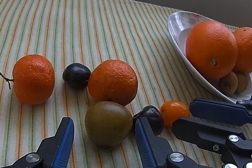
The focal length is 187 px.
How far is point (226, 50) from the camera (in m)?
0.158
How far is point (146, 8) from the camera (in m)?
0.294
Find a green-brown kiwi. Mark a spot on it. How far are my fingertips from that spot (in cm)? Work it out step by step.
Where the fingertips would meet: at (104, 122), depth ≈ 13.1 cm
Green-brown kiwi: at (108, 123), depth ≈ 11.7 cm
Ahead = object depth − fingertip depth = 11.7 − 13.1 = -1.4 cm
Right of the fingertips ≈ 0.3 cm
Down from the fingertips ≈ -0.3 cm
Straight-line distance = √(ahead² + right² + down²) = √((-1.4)² + 0.3² + (-0.3)²) = 1.5 cm
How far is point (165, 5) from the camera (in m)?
0.477
